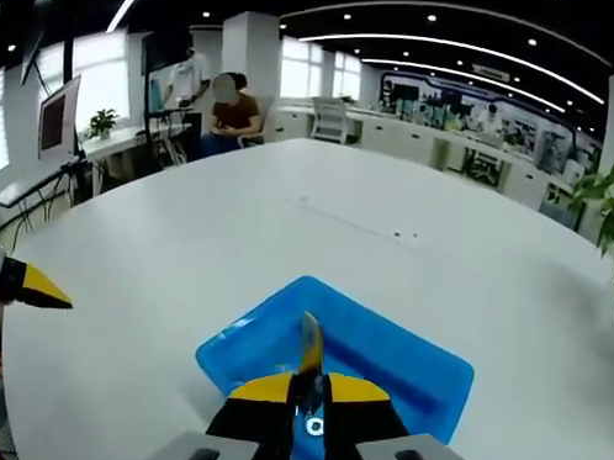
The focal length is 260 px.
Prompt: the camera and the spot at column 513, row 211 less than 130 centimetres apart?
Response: Yes.

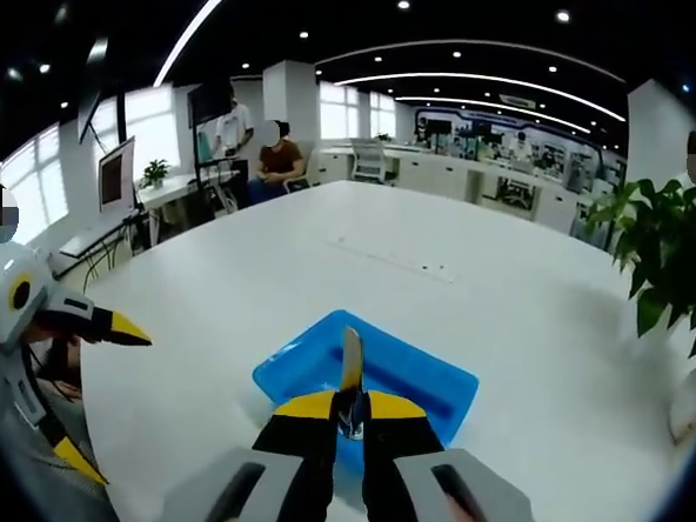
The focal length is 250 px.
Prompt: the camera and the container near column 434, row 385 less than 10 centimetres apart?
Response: No.

